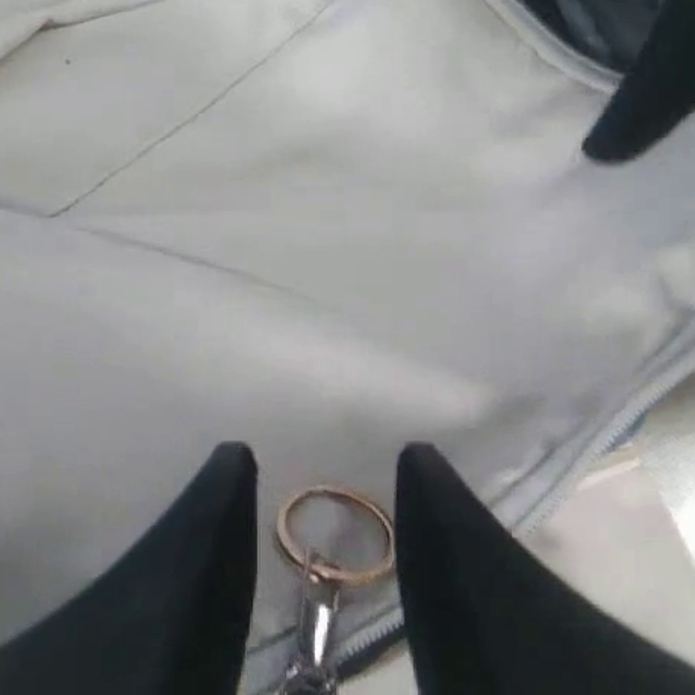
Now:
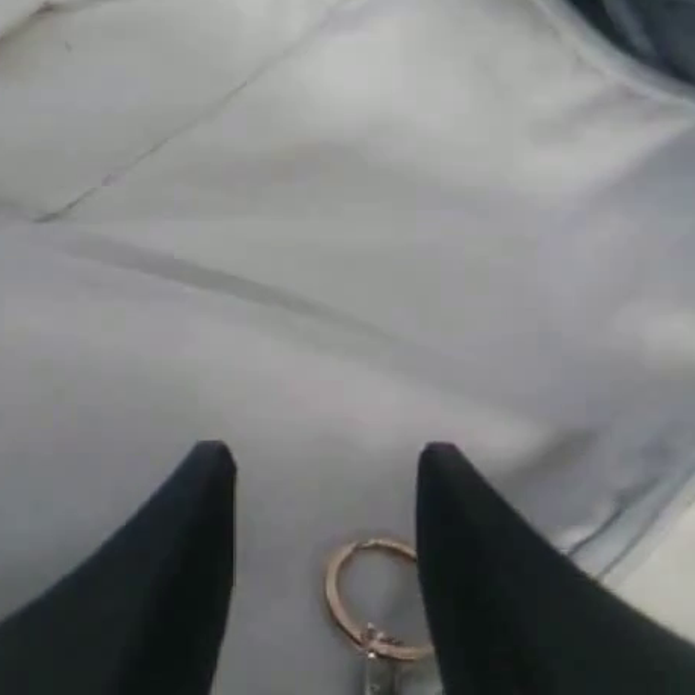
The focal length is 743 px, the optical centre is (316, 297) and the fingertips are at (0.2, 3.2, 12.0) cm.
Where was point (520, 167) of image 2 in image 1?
[483, 159]
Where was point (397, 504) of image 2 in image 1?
[357, 463]
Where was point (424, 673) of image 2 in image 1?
[364, 599]
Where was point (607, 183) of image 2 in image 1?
[562, 171]
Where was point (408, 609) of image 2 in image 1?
[353, 543]
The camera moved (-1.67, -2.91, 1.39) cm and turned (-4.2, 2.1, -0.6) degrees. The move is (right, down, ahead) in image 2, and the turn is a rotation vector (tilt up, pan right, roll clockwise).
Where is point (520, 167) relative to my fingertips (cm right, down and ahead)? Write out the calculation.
Same point in image 1: (483, 159)
Lens distortion: small
Corrected for the turn = (483, 159) rotated by (4.2, -2.1, 0.6) degrees = (459, 105)
Disparity in y = 105 − 167 = -62 px
Pixels from centre = 105 − 297 = -192 px
Depth = (focal length × move down − pixels from centre × move ahead) / disparity = (743 × (-2.91) − (-192) × 1.39) / (-62) = (-2162.13 − (-266.88)) / (-62) = -1895.25 / (-62) = 30.6 cm
Right of the camera = (x − centre x) × depth / focal length = (520 − 316) × 30.6 / 743 = 8.4 cm
Down from the camera = (y − centre y) × depth / focal length = (167 − 297) × 30.6 / 743 = -5.4 cm
Offset = (right, down, depth) − fingertips = (8.4, -5.4, 30.6) − (0.2, 3.2, 12.0) = (8.2, -8.6, 18.6) cm
Between the fingers? no
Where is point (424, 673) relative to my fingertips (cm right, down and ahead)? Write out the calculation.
Same point in image 1: (364, 599)
Lens distortion: small
Corrected for the turn = (364, 599) rotated by (4.2, -2.1, 0.6) degrees = (333, 537)
Disparity in y = 537 − 673 = -136 px
Pixels from centre = 537 − 297 = 240 px
Depth = (focal length × move down − pixels from centre × move ahead) / disparity = (743 × (-2.91) − 240 × 1.39) / (-136) = (-2162.13 − 333.6) / (-136) = -2495.73 / (-136) = 18.4 cm
Right of the camera ≈ 2.6 cm
Down from the camera ≈ 9.1 cm
Offset = (right, down, depth) − fingertips = (2.6, 9.1, 18.4) − (0.2, 3.2, 12.0) = (2.4, 5.9, 6.4) cm
Between the fingers? no
